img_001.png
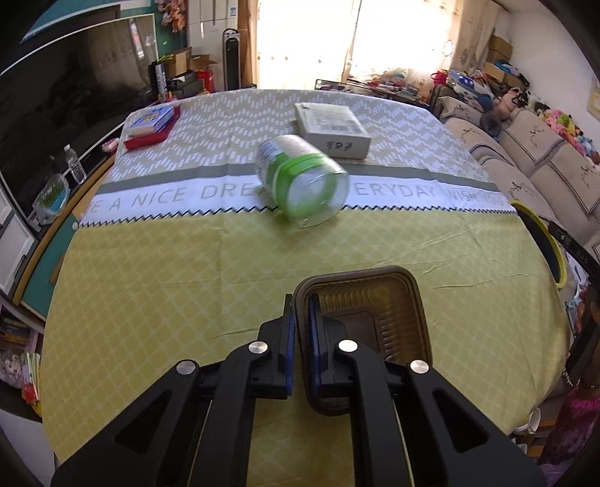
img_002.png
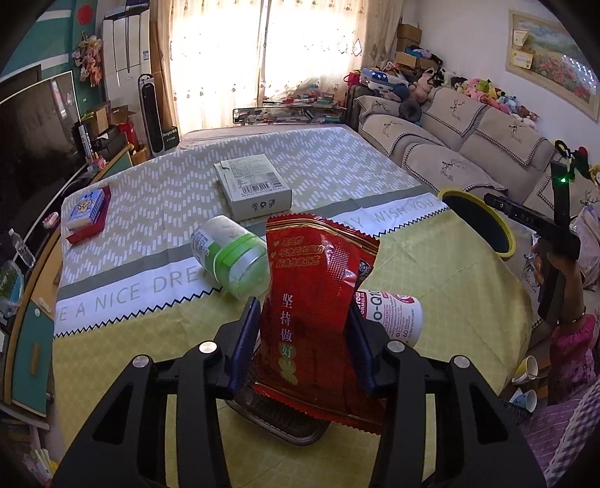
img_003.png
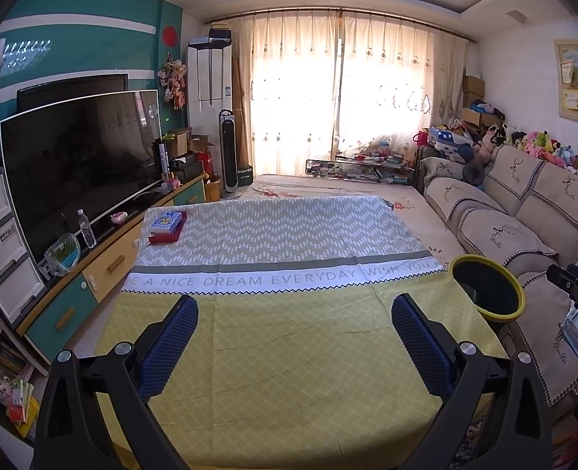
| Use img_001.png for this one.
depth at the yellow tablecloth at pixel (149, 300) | 132 millimeters |
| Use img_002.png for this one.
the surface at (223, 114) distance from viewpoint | 2308 millimeters |
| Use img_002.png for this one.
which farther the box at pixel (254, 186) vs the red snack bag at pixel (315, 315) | the box |
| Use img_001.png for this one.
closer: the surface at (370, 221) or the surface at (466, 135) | the surface at (370, 221) |
